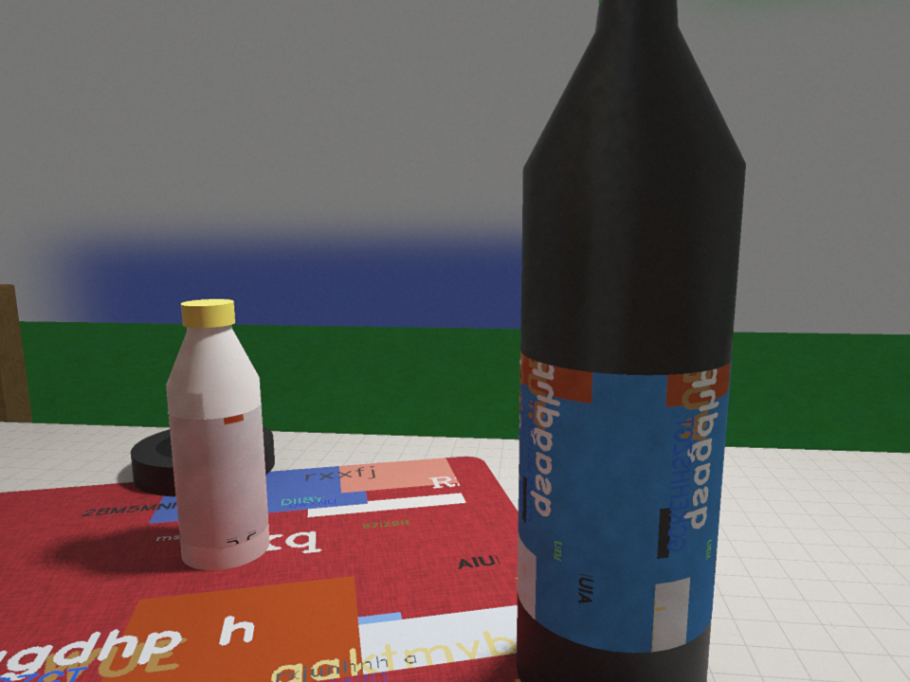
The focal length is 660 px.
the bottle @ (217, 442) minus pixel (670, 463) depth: 139 millimetres
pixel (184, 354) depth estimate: 393 millimetres
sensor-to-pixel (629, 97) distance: 239 millimetres
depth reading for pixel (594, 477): 257 millimetres
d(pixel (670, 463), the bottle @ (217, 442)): 263 millimetres
